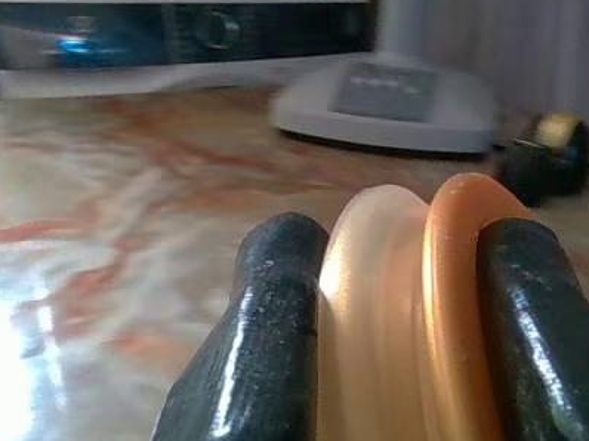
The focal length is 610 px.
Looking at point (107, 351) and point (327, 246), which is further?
point (107, 351)

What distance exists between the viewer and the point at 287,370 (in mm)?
64

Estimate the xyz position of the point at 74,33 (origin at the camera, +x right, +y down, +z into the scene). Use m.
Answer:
(-0.245, -0.210, 0.694)

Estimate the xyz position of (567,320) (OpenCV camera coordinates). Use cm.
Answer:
(3.1, 1.1, 6.5)

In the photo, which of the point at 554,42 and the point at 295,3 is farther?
the point at 295,3

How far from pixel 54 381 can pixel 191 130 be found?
34.4 cm

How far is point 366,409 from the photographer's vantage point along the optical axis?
7.6 centimetres

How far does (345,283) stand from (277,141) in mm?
494

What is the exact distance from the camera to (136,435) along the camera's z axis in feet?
0.81

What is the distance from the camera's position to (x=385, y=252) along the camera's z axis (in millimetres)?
89

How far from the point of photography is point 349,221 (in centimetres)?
9.8

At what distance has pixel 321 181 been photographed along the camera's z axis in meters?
0.49

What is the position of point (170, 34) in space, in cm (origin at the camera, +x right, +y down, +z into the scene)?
(-14.7, -22.3, 73.3)

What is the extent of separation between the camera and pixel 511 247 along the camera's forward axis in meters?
0.08

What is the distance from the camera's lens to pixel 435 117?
529 millimetres

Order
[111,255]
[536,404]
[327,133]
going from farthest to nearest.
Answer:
1. [327,133]
2. [111,255]
3. [536,404]

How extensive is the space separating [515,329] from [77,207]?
0.40 meters

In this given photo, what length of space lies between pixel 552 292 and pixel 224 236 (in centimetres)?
34.1

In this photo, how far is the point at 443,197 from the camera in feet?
0.31

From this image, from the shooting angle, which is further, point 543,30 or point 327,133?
point 543,30

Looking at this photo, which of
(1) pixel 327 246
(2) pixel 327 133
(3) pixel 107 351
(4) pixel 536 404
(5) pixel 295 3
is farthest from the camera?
(5) pixel 295 3

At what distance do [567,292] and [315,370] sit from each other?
0.105ft
